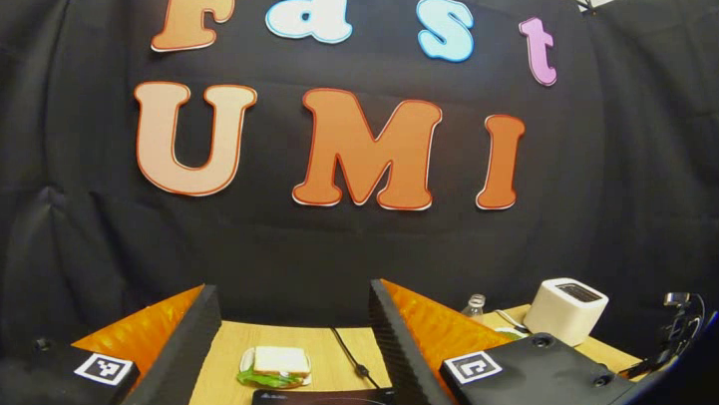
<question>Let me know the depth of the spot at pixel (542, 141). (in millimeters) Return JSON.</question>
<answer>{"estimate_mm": 827}</answer>
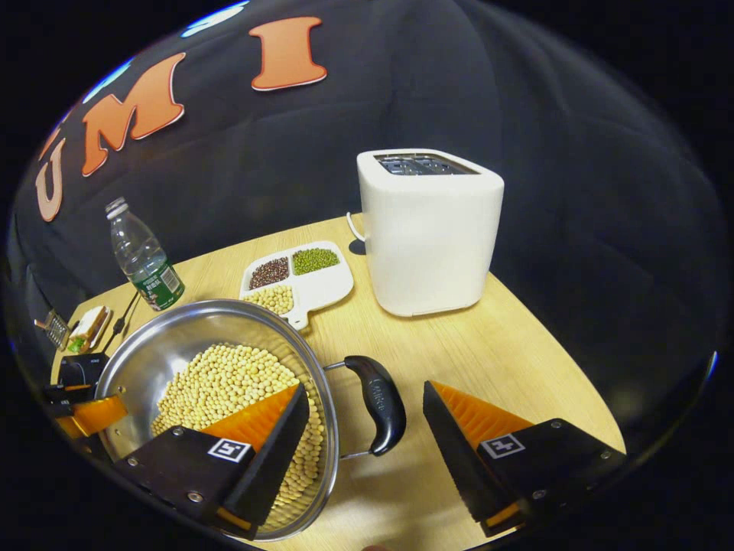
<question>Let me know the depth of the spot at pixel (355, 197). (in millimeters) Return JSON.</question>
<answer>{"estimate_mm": 550}</answer>
